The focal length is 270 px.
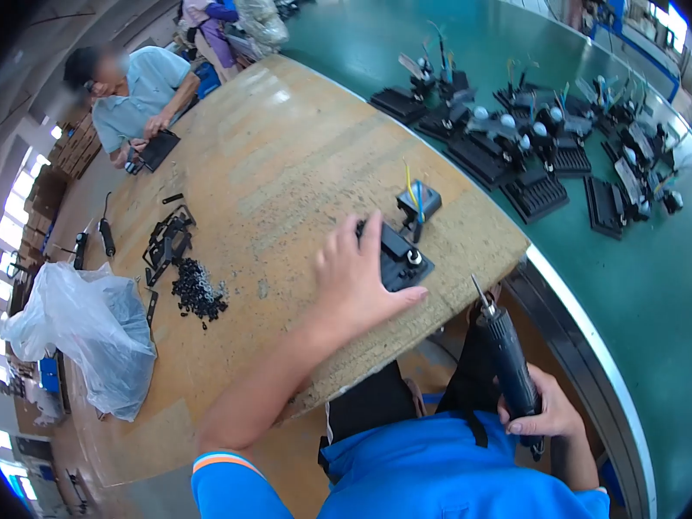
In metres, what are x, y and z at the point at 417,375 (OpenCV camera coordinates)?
(0.276, 0.449, 0.935)

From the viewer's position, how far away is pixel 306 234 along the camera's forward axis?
35.9 centimetres

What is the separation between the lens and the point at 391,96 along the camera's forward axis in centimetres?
43.8

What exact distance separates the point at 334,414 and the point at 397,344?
277 millimetres

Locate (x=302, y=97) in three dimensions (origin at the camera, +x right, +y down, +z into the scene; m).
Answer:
(-0.100, -0.359, 0.505)

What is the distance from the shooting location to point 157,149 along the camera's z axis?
585mm

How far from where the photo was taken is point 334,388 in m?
0.273

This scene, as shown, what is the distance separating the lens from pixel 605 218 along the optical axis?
25.9 centimetres

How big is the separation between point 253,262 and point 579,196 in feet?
1.751

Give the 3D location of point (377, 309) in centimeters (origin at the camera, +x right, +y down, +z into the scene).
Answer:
(3.0, 4.8, 25.1)

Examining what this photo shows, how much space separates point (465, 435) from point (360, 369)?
0.694 ft

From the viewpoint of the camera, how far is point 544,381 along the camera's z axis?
0.663 ft

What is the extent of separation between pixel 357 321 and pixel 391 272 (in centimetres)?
7.4

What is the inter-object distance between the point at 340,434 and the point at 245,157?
564mm

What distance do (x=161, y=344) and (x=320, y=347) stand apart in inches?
12.94

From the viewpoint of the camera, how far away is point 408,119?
0.418 metres

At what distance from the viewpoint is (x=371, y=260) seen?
0.874 feet

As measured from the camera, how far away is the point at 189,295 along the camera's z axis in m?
0.374
